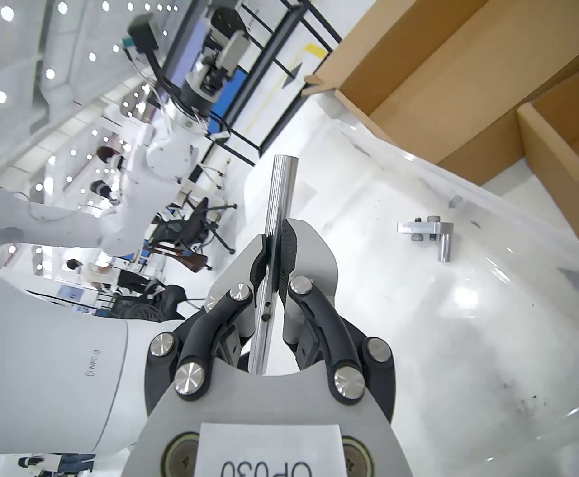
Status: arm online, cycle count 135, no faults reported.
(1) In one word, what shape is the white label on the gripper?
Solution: Rectangular
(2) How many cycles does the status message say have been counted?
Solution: 135 cycles
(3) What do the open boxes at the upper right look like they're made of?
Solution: They look like they're made of brown cardboard.
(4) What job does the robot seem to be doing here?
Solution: Picking up metal parts
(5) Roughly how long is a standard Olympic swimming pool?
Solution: 50 metres
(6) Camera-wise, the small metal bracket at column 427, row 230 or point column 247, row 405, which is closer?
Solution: point column 247, row 405
